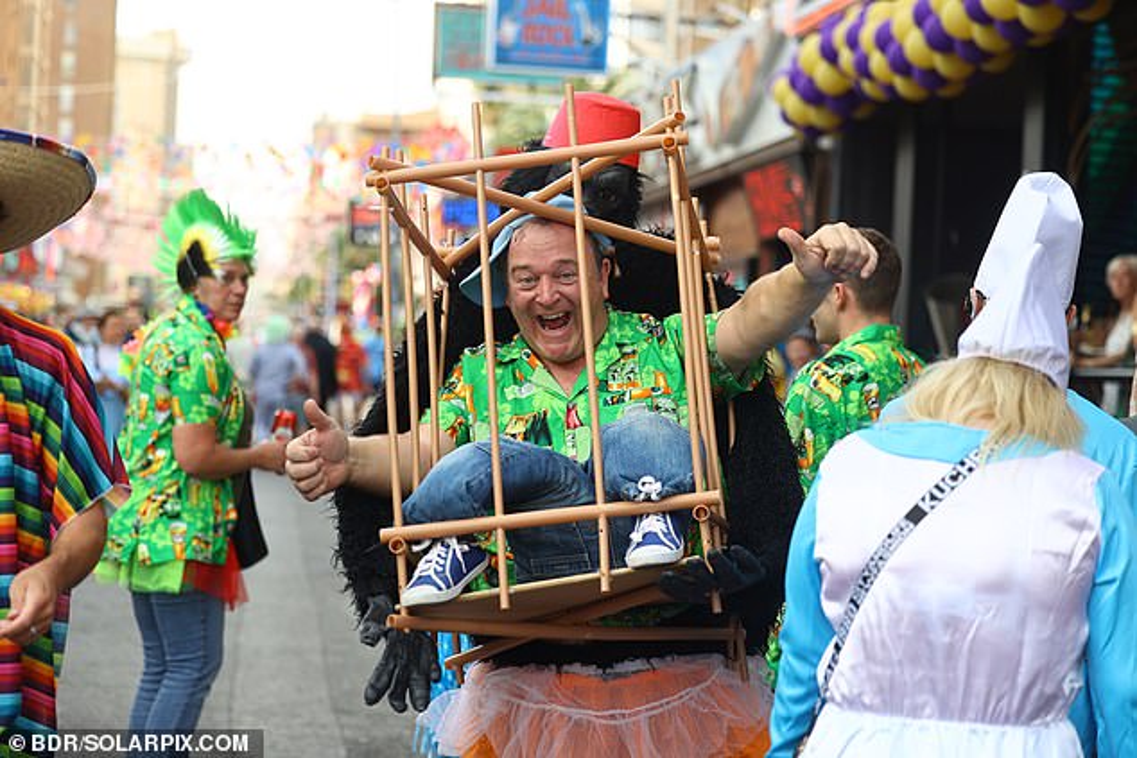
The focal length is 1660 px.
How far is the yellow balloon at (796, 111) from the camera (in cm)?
1302.3
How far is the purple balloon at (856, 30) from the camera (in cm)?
1131.6
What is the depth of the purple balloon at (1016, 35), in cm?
917.2
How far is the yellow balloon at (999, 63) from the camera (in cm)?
981.2
